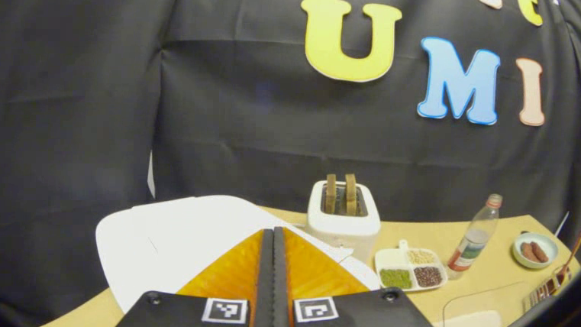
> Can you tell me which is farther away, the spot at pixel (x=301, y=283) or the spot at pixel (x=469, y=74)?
the spot at pixel (x=469, y=74)
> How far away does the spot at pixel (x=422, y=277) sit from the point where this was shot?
~0.423 m
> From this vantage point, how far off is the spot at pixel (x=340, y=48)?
~0.693 m
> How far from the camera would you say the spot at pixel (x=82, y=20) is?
~0.406 m
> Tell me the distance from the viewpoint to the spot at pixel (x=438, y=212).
~0.768 m
